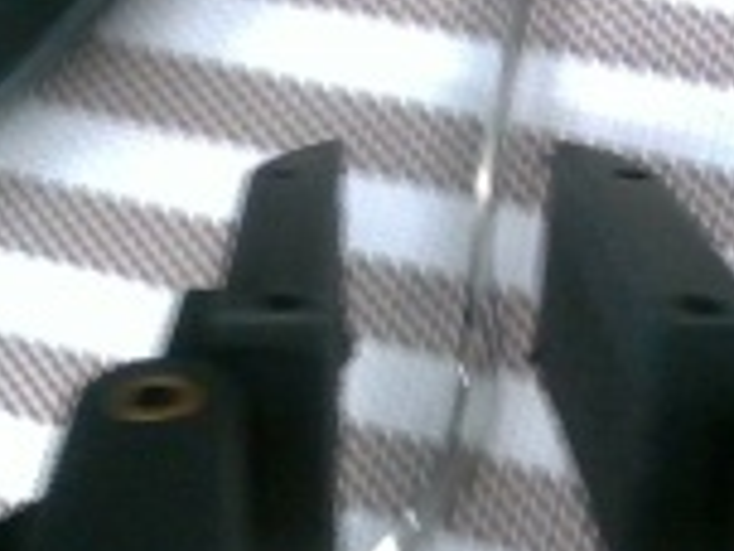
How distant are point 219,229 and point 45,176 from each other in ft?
0.091

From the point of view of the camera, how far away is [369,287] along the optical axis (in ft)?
0.484

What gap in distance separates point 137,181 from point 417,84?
4.3cm

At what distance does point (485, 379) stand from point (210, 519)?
0.088 m

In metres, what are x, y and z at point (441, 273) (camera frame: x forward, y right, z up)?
(0.147, 0.010, 0.001)

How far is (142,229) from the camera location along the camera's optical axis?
0.496 ft

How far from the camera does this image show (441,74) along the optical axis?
0.487ft

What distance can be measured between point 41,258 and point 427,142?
59mm

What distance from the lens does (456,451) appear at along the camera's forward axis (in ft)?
0.475

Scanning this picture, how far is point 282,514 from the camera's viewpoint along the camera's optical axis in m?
0.082

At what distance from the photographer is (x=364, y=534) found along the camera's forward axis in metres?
0.145

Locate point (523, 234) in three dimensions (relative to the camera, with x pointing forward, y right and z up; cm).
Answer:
(14.6, 2.2, 0.6)

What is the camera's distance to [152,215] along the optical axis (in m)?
0.151

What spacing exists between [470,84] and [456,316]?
0.033 metres

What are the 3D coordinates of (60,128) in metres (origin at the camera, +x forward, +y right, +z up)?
(0.154, -0.046, 0.022)

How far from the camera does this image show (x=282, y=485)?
8.1 cm

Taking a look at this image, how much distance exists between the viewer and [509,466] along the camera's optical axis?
14.4 centimetres

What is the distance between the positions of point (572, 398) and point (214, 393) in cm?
3.6
